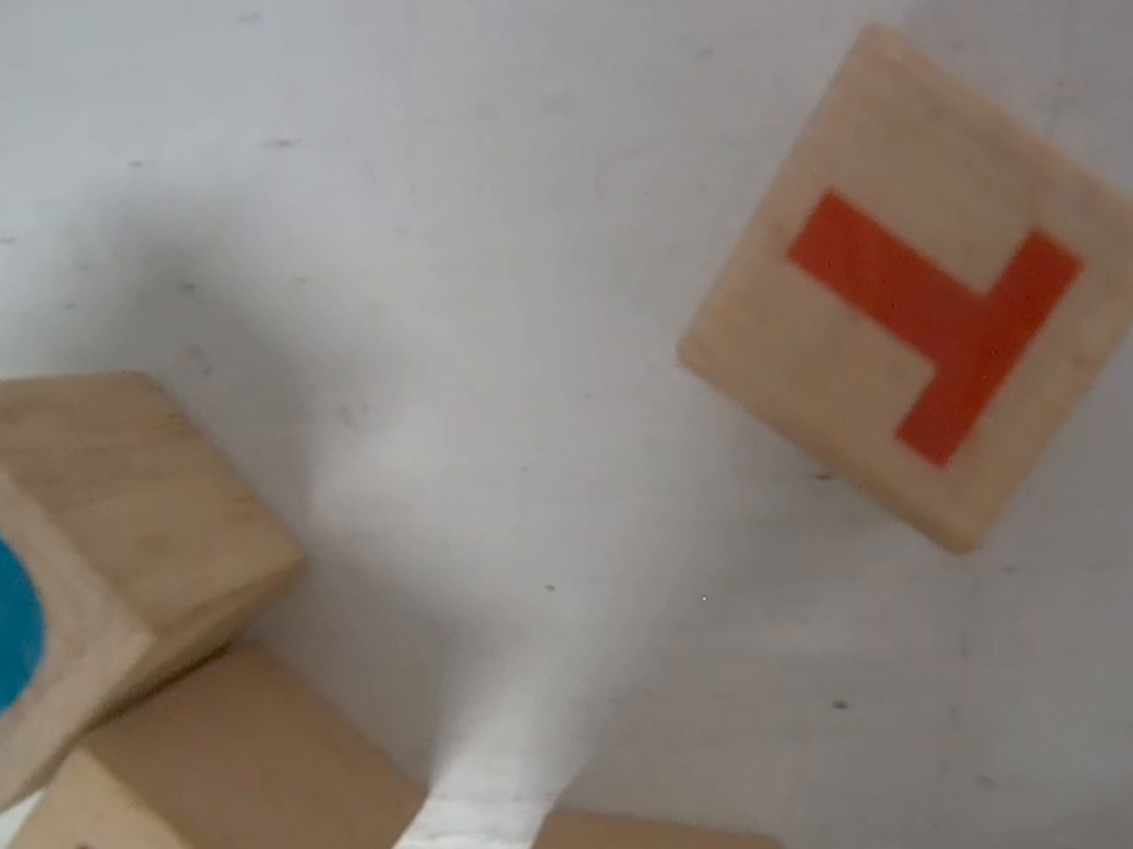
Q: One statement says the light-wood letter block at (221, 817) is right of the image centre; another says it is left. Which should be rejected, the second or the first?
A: the first
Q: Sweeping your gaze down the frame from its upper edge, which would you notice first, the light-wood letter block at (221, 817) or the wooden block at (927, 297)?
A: the wooden block
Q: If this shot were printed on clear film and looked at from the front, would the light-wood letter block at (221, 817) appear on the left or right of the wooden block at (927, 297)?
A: left
